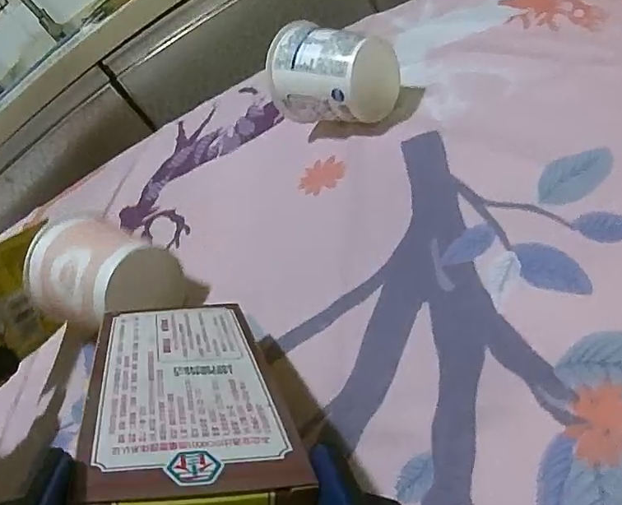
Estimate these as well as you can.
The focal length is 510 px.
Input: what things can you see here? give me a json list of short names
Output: ["brown and white box", "pink and white cup", "white cup with printed label", "pink patterned cloth", "yellowish object at the left edge"]
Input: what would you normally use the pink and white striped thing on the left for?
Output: it's a cup, so it's normally used for holding a drink.
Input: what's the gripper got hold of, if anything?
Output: a brown box with a white printed panel
Input: How long would a straight line from the pink cup near x=89, y=281 to the spot at x=420, y=438 be? Roughly is fine.
Output: 156 millimetres
Input: Looking at this photo, would you say the pink cup near x=89, y=281 is nearer to the camera than the spot at x=420, y=438? (yes/no)
Output: no
Input: Let me know how far beyond the spot at x=239, y=229 the spot at x=89, y=29 sits along the viewing direction. Roughly is fine.
Output: 340 millimetres
Input: The spot at x=519, y=64 — depth? Roughly is fine.
Output: 271 millimetres
